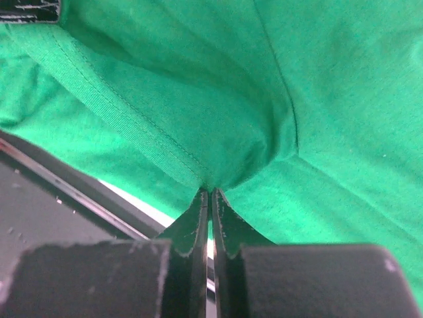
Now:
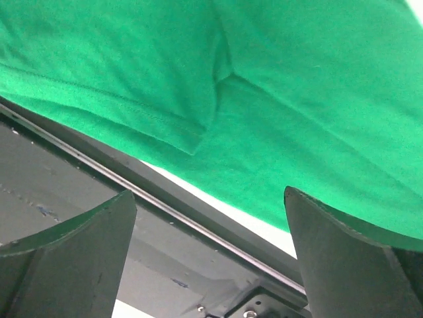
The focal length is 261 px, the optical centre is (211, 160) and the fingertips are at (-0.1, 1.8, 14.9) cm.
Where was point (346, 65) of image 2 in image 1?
[417, 157]
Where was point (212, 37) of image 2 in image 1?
[283, 118]
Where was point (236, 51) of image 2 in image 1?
[306, 135]
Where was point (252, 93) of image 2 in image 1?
[311, 174]
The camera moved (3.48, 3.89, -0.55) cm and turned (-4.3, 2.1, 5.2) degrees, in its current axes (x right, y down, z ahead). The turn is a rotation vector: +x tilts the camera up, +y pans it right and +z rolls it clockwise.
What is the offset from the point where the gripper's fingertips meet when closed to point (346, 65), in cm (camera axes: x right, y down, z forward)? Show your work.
Match in image 1: (417, 157)
Lens distortion: small
Without the rotation = (417, 157) rotated by (4.3, -2.1, -5.2) degrees = (401, 120)
Shift in x = 401 − 346 = 55 px
Pixels from centre = 401 − 211 = 190 px
Depth = (focal length × move right − pixels from centre × move ahead) / shift = (261 × 3.48 − 190 × (-0.55)) / 55 = (908.28 − (-104.5)) / 55 = 1012.78 / 55 = 18.4 cm
Right of the camera = (x − centre x) × depth / focal length = (346 − 211) × 18.4 / 261 = 9.5 cm
Down from the camera = (y − centre y) × depth / focal length = (65 − 160) × 18.4 / 261 = -6.7 cm
Offset = (right, down, depth) − fingertips = (9.5, -6.7, 18.4) − (-0.1, 1.8, 14.9) = (9.6, -8.5, 3.5) cm
Would closing now pinch that exact spot? no
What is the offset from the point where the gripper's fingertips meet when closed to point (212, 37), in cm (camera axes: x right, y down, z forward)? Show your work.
Match in image 1: (283, 118)
Lens distortion: small
Without the rotation = (283, 118) rotated by (4.3, -2.1, -5.2) degrees = (269, 92)
Shift in x = 269 − 212 = 57 px
Pixels from centre = 269 − 211 = 58 px
Depth = (focal length × move right − pixels from centre × move ahead) / shift = (261 × 3.48 − 58 × (-0.55)) / 57 = (908.28 − (-31.9)) / 57 = 940.18 / 57 = 16.5 cm
Right of the camera = (x − centre x) × depth / focal length = (212 − 211) × 16.5 / 261 = 0.1 cm
Down from the camera = (y − centre y) × depth / focal length = (37 − 160) × 16.5 / 261 = -7.8 cm
Offset = (right, down, depth) − fingertips = (0.1, -7.8, 16.5) − (-0.1, 1.8, 14.9) = (0.2, -9.6, 1.6) cm
Would closing now pinch that exact spot? no
